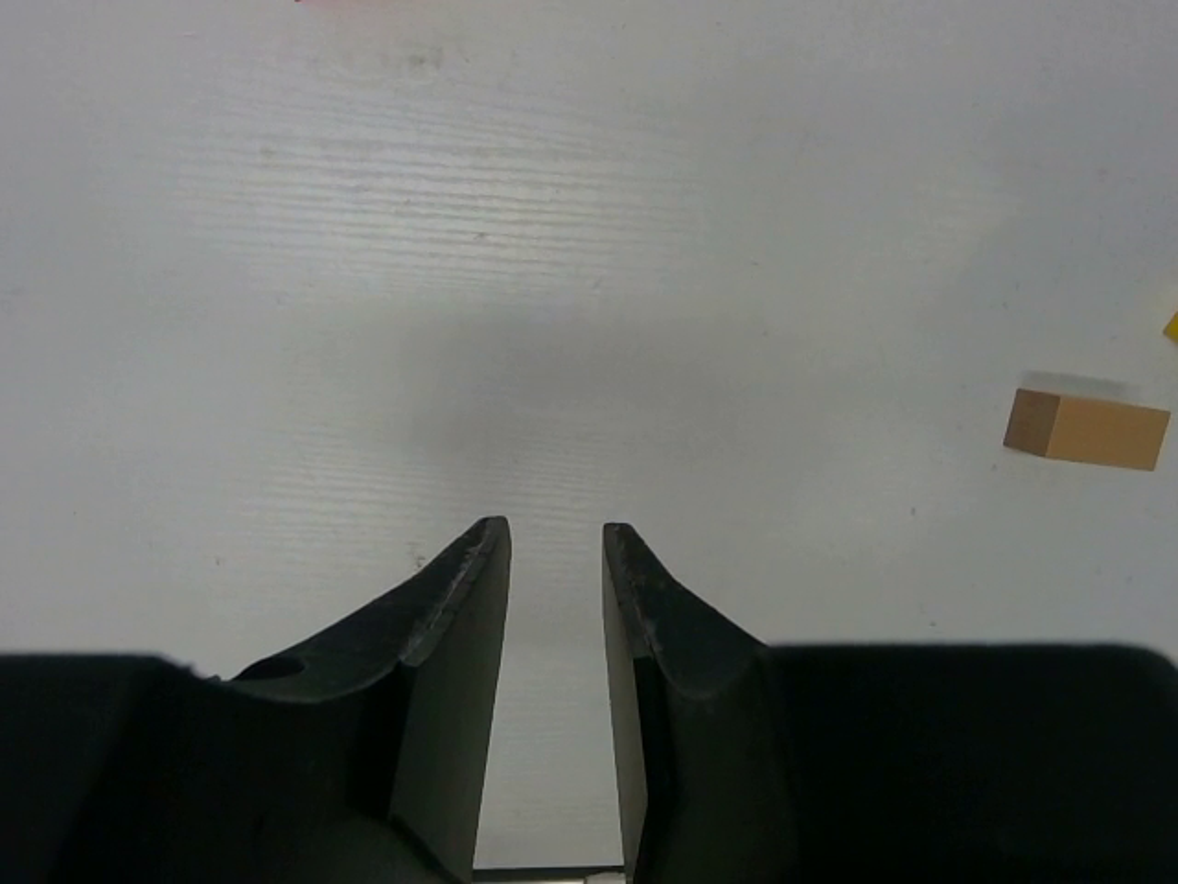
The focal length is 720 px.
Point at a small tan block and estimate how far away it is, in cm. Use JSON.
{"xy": [1061, 428], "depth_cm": 27.5}
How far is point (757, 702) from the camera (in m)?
0.035
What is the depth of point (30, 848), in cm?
2.9
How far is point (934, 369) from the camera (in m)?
0.288
